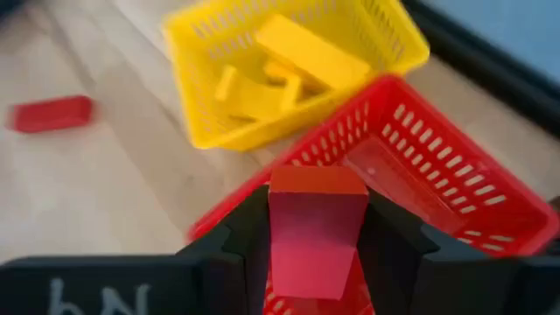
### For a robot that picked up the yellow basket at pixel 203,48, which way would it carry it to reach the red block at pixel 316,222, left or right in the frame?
right

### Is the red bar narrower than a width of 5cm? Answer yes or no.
yes

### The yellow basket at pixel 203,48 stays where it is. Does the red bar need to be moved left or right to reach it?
right

